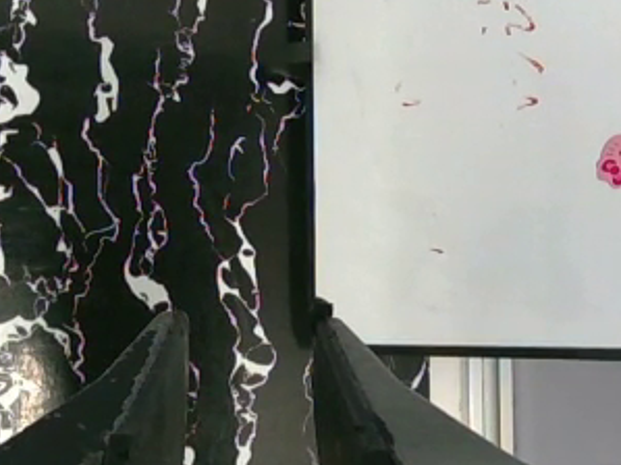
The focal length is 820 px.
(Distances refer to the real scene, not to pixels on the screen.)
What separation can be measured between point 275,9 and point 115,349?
235 millimetres

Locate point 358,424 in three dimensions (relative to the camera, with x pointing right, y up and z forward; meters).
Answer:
(0.005, -0.022, 0.094)

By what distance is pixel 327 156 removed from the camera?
1.582 ft

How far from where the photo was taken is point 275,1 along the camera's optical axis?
51.9cm

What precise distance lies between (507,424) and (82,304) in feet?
0.982

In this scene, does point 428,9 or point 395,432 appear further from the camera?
point 428,9

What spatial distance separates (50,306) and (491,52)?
0.279 metres

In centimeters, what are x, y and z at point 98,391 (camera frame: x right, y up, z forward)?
(-2.8, -2.1, 10.6)

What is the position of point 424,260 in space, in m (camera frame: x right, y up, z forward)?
(0.060, -0.015, 0.439)

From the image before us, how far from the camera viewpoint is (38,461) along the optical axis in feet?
0.266

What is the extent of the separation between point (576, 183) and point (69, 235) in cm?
27.7

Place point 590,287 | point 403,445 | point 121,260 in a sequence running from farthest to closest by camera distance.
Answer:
point 121,260, point 590,287, point 403,445

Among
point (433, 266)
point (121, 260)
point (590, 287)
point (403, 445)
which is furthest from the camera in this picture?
point (121, 260)

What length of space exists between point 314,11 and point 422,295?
0.616ft

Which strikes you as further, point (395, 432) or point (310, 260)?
point (310, 260)

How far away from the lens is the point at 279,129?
1.674ft

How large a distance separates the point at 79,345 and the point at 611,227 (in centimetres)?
29.0

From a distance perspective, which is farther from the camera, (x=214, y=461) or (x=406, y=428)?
(x=214, y=461)

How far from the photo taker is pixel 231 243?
49.4 centimetres

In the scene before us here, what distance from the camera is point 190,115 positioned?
1.623ft

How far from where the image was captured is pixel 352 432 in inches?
3.71

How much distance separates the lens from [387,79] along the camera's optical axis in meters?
0.462

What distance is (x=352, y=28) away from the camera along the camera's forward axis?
0.480 m
